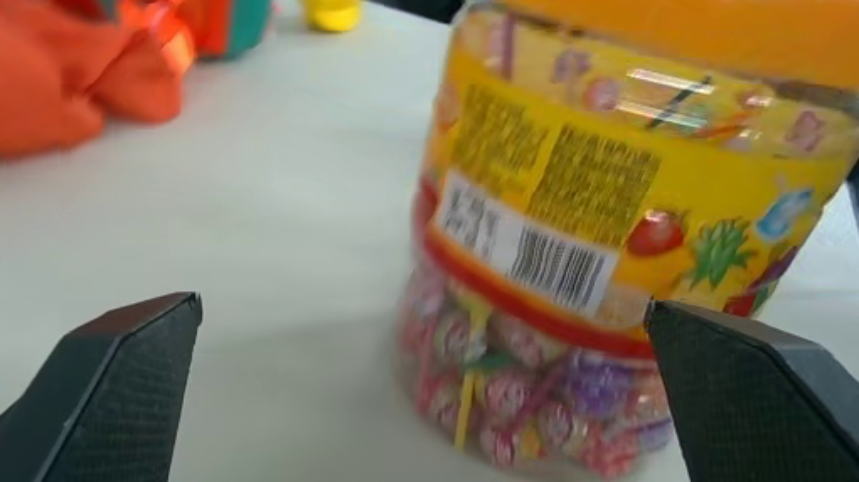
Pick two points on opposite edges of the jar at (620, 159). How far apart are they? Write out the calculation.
Physical size ~ 9.6 cm
Edges: (445, 66), (796, 252)
Size in the image = sqrt((796 - 445)**2 + (252 - 66)**2) = 397 px
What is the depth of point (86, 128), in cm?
34.5
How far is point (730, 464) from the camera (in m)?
0.08
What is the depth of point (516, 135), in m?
0.15
